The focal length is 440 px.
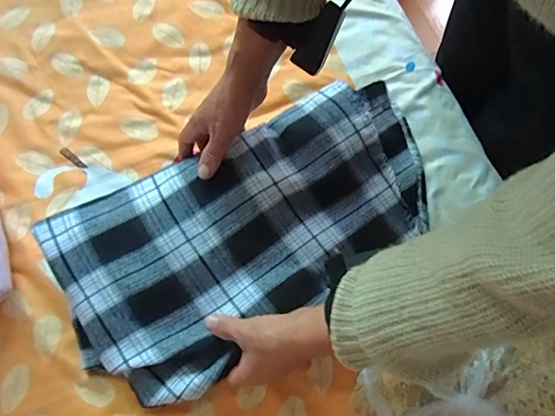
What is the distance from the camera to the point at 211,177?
20.40 inches

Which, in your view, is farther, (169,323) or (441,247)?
(169,323)

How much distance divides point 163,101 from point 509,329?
517mm

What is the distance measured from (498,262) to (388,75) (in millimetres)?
412

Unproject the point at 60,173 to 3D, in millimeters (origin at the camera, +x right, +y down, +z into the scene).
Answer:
(-280, -45, 600)

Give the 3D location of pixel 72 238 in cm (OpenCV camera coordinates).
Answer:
(-22.7, 3.4, 51.1)

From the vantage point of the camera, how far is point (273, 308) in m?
0.476

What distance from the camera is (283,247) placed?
1.666 feet

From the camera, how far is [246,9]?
40.5cm

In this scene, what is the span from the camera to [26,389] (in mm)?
524

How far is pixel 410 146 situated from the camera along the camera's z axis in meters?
0.551

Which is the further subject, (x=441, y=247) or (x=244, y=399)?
(x=244, y=399)

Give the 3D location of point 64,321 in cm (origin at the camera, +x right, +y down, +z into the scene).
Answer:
(-24.9, 13.4, 53.9)

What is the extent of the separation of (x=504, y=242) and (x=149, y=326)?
1.229 feet

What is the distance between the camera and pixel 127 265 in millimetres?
494

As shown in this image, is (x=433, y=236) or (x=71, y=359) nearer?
(x=433, y=236)

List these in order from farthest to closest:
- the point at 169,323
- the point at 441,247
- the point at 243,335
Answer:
the point at 169,323 > the point at 243,335 > the point at 441,247

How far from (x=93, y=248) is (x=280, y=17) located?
1.042ft

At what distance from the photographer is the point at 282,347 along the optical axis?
15.16 inches

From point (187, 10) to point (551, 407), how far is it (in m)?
0.682

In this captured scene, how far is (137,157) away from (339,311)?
384 mm

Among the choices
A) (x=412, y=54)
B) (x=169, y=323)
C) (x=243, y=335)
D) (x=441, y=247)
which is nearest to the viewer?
(x=441, y=247)

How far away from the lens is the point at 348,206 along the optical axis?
1.727 ft
